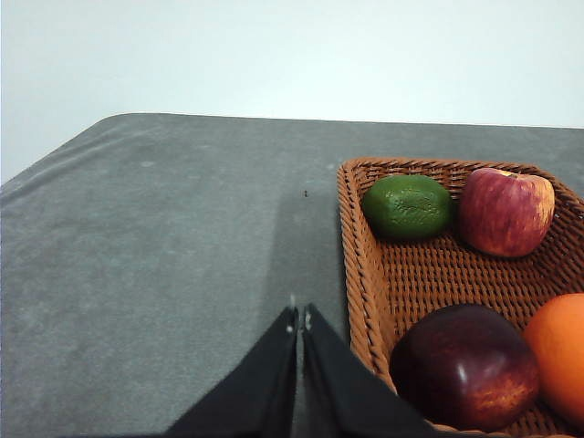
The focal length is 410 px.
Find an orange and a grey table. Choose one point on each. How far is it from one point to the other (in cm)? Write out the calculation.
Orange: at (557, 355), depth ≈ 20.7 cm
Grey table: at (163, 255), depth ≈ 36.7 cm
Offset in the image plane ≈ 25.2 cm
Depth offset = 36.7 − 20.7 = 16.0 cm
Total distance = √(offset in the image plane² + depth offset²) = √(25.2² + 16.0²) = 29.9 cm
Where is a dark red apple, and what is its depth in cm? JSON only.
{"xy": [464, 364], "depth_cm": 19.0}
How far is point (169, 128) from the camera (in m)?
0.683
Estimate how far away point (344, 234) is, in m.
0.291
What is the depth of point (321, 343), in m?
0.100
